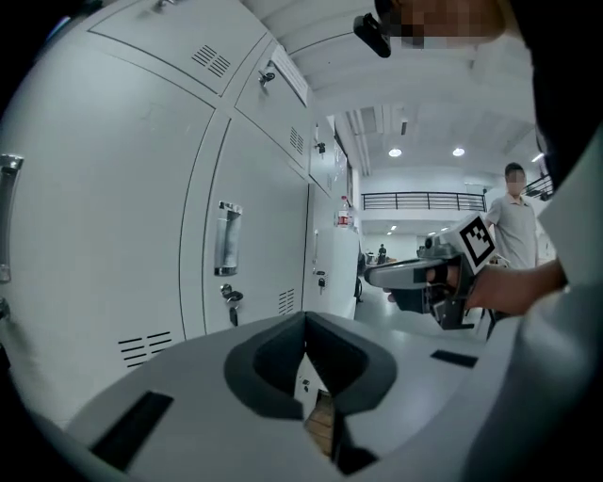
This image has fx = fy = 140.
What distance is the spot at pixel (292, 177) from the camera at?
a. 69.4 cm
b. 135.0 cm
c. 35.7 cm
c
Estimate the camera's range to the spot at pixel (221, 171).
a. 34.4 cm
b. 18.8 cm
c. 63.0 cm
b
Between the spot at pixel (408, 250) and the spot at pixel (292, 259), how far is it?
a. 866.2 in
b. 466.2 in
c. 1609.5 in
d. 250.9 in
d
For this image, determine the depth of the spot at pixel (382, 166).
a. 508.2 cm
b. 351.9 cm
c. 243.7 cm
a
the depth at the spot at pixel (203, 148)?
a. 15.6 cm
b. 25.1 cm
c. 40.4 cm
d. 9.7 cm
a
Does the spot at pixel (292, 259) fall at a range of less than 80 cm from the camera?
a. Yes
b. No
a
